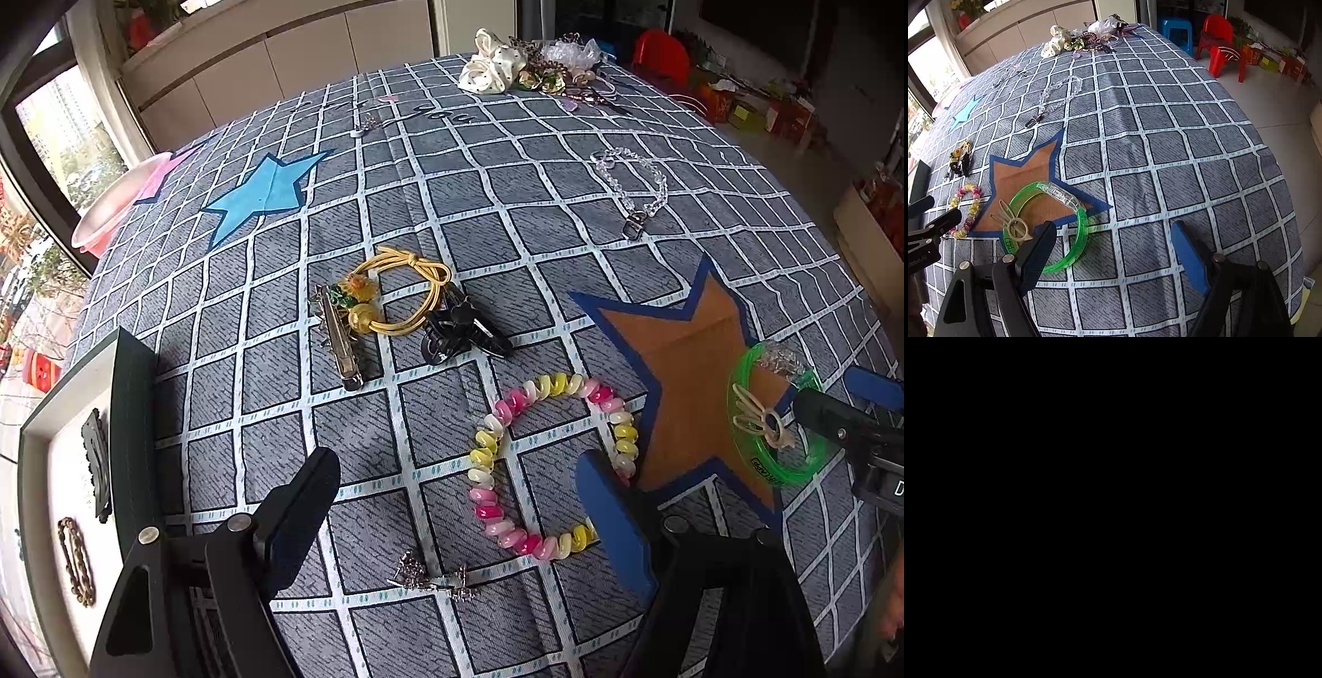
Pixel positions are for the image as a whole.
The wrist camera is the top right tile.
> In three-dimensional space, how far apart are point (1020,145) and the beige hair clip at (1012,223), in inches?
3.7 inches
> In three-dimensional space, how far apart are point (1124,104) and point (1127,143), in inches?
2.3 inches
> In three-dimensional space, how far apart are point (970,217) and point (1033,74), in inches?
11.0 inches
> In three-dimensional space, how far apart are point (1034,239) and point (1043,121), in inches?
6.1 inches
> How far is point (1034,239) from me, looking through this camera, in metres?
0.083 metres
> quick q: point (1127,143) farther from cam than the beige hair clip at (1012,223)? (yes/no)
yes
